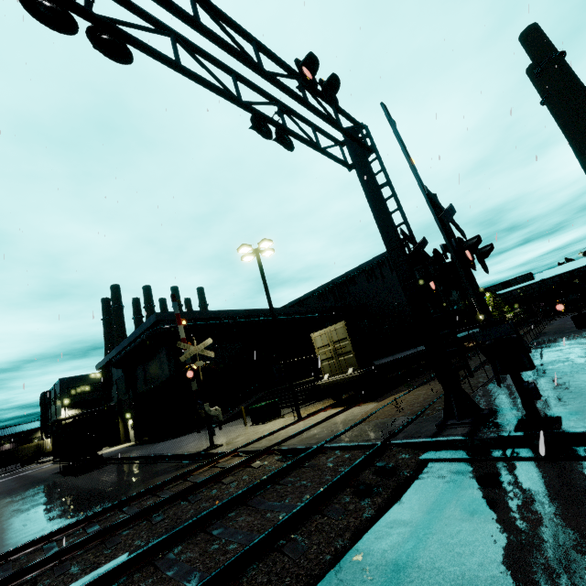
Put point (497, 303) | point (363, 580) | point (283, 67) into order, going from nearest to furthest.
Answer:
1. point (363, 580)
2. point (283, 67)
3. point (497, 303)

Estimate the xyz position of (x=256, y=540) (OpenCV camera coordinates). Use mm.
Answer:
(-504, 3451, 4082)

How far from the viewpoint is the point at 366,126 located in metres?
9.47

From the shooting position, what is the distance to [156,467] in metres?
14.3

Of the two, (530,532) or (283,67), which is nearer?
(530,532)

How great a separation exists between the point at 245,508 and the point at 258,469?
9.39 ft

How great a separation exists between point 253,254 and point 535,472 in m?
15.7

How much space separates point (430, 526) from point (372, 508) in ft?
3.39

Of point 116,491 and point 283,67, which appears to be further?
point 116,491

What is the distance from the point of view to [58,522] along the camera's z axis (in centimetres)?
938

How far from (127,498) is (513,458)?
9670mm

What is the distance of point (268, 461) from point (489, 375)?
9543 mm

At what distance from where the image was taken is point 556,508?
11.7 feet

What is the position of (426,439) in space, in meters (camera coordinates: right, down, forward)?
(2.92, 3.22, 6.41)

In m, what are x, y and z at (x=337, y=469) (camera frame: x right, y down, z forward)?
(1.01, 4.00, 6.66)

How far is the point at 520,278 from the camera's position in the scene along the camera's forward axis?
229 feet

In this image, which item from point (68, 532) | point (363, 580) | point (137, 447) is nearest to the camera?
point (363, 580)

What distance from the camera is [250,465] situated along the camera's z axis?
8898 mm

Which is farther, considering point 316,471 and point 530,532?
point 316,471

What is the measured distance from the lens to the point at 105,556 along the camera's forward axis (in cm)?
573

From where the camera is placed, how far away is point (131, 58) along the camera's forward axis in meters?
5.17

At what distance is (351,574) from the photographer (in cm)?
344

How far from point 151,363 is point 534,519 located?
31.7 m
